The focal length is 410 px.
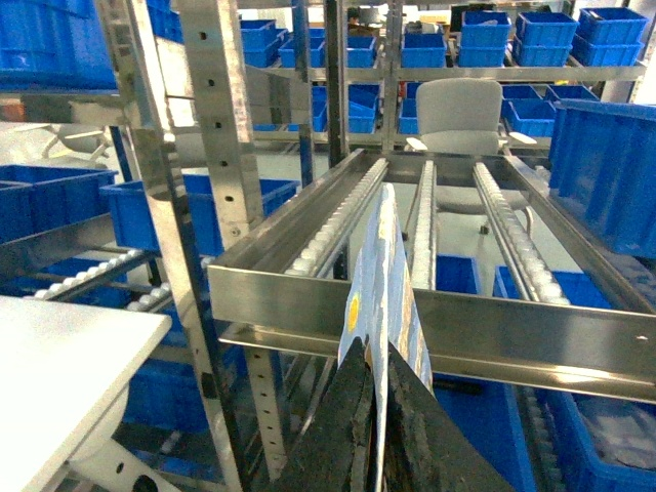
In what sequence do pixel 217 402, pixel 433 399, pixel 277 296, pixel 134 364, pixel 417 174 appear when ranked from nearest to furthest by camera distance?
1. pixel 433 399
2. pixel 277 296
3. pixel 134 364
4. pixel 217 402
5. pixel 417 174

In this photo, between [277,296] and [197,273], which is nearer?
[277,296]

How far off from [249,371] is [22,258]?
30.50 inches

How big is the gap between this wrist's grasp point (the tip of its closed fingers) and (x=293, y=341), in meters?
0.420

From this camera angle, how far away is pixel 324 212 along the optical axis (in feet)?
2.671

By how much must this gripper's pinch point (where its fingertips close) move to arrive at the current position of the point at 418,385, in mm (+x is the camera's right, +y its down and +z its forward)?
(7, 2, -22)

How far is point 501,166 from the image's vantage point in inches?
47.48

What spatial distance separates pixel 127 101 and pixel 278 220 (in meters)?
0.260

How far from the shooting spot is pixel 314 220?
0.762 meters

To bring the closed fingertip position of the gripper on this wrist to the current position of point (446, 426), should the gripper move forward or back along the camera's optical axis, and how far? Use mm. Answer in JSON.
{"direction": "back", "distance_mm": 31}

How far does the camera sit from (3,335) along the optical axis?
24.64 inches

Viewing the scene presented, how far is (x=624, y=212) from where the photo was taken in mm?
522

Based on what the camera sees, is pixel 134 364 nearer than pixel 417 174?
Yes

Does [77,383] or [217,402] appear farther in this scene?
[217,402]

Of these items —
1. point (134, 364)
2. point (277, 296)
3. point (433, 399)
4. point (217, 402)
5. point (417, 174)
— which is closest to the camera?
point (433, 399)

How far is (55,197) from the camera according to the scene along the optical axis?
125.0 cm

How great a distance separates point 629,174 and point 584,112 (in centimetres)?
20.4

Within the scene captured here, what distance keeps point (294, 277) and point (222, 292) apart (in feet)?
0.306

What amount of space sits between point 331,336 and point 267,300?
8.8 cm

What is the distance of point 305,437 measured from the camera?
0.067m

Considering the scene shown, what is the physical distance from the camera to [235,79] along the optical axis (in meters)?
0.491

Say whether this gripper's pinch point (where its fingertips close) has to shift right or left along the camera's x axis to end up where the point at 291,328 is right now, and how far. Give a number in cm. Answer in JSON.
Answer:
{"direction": "left", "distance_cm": 6.4}

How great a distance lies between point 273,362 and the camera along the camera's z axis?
0.740 meters

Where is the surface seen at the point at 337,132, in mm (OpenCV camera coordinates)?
(0, -335, 1115)

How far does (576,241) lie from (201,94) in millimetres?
569

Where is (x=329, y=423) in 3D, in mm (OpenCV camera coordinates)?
(-1, 29, 70)

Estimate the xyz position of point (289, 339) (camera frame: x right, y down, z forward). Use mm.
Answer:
(-60, 104, 511)
